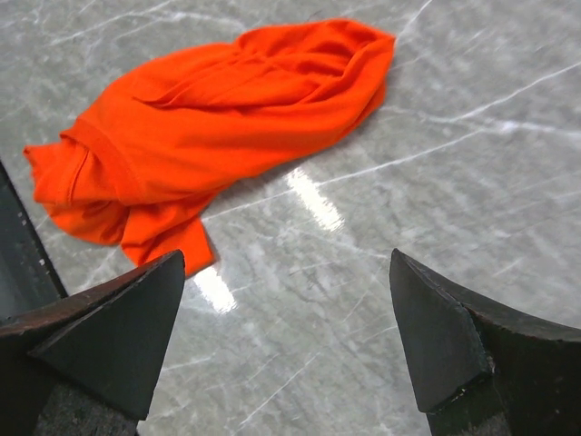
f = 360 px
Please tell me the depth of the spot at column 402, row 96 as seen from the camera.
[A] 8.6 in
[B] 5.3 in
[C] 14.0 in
C
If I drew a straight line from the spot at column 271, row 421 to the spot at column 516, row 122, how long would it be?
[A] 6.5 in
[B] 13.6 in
B
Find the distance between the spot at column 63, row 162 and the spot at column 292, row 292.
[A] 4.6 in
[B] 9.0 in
B
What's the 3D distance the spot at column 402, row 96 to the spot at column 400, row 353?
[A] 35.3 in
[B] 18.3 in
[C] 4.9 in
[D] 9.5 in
D
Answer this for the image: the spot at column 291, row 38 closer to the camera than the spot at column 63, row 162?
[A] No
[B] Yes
A
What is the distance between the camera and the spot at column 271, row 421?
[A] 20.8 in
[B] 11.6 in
B
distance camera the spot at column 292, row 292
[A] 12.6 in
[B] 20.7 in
A
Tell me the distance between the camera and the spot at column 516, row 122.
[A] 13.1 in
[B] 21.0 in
A
